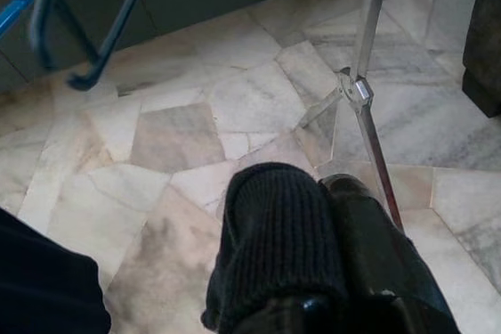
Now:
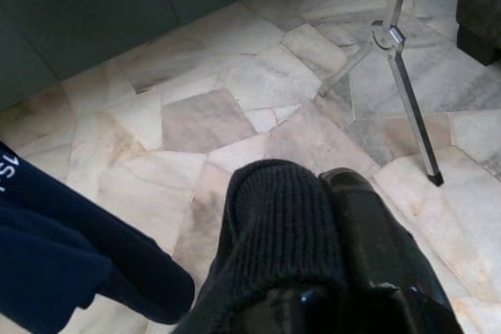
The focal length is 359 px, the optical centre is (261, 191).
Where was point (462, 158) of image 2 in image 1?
[437, 224]
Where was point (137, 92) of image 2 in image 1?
[119, 94]
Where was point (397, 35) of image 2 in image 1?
[363, 89]
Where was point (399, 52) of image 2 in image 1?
[367, 106]
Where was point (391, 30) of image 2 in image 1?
[358, 83]
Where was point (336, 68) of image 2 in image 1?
[324, 97]
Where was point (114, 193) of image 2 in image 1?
[72, 203]
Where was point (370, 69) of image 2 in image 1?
hidden
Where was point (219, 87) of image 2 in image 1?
[200, 101]
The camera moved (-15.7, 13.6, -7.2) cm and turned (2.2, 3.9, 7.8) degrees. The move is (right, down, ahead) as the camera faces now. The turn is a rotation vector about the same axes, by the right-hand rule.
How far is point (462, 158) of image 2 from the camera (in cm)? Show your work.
Match in image 1: (437, 224)
Lens distortion: small
With the camera's turn undone = (437, 224) rotated by (-2.2, -3.9, -7.8) degrees = (412, 215)
Parallax in y = 215 - 158 = 57 px
Pixels from centre = 215 - 191 = 24 px
Depth = (focal length * move down - pixels from centre * move ahead) / parallax = (359 * 13.6 - 24 * (-7.2)) / 57 = (4882.4 - (-172.8)) / 57 = 5055.2 / 57 = 88.7 cm
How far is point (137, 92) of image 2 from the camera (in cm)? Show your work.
Match in image 1: (119, 94)
Lens distortion: small
With the camera's turn undone = (119, 94) rotated by (-2.2, -3.9, -7.8) degrees = (80, 128)
Parallax in x = 80 - 137 = -57 px
Pixels from centre = 80 - 261 = -181 px
Depth = (focal length * move right - pixels from centre * move ahead) / parallax = (359 * (-15.7) - (-181) * (-7.2)) / (-57) = (-5636.3 - 1303.2) / (-57) = -6939.5 / (-57) = 121.7 cm
